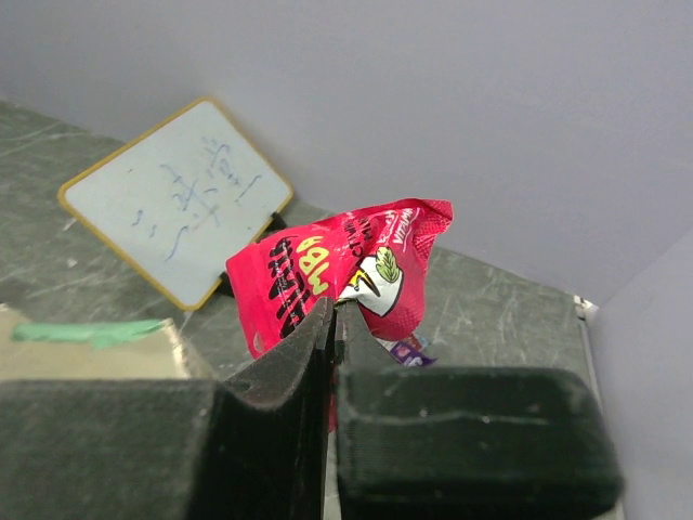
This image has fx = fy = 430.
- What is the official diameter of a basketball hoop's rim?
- 18 inches, about 46 cm.
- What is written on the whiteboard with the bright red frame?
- The whiteboard's frame is yellow, not red.
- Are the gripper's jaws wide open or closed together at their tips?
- Closed together at the tips.
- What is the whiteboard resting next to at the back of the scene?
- A plain pale grey wall.
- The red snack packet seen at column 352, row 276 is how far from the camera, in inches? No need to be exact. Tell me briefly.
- Somewhere near 6 in.
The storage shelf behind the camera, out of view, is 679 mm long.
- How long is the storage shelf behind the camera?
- The storage shelf is 679 mm long.
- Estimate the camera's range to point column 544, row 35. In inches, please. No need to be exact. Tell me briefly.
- Depth: 20 in.
